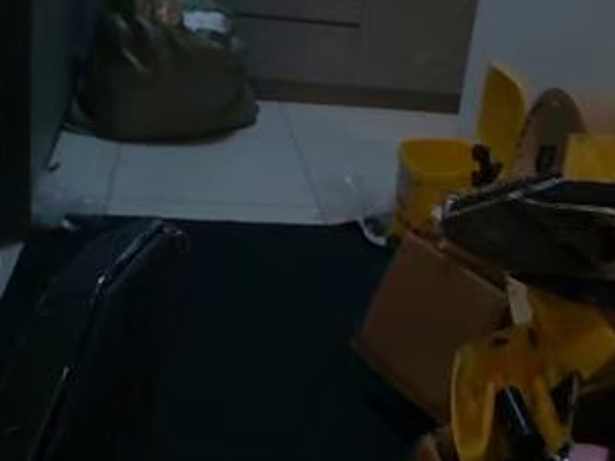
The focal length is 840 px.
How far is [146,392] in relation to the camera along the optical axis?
0.300 feet

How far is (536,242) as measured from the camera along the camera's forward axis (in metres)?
0.15

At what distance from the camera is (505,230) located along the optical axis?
15.3 centimetres

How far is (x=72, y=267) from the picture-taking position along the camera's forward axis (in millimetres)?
91

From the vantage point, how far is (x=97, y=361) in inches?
3.22

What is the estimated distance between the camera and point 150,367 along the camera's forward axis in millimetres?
93

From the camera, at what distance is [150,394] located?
0.09m

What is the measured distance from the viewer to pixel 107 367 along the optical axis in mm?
83

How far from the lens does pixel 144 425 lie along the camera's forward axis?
0.09 m
